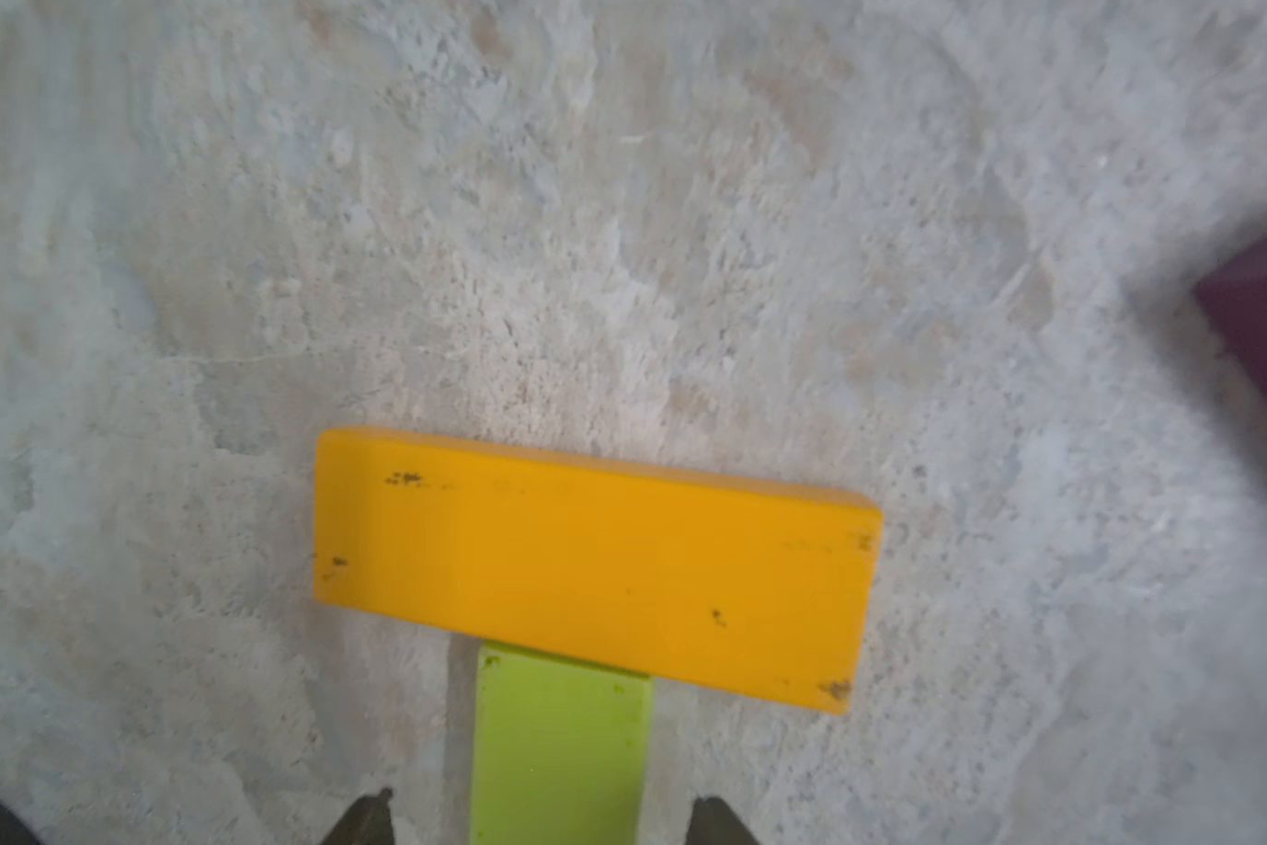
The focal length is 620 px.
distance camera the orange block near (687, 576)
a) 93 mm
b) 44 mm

a

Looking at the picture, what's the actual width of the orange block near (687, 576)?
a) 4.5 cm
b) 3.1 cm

b

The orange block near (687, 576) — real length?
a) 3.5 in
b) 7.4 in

a

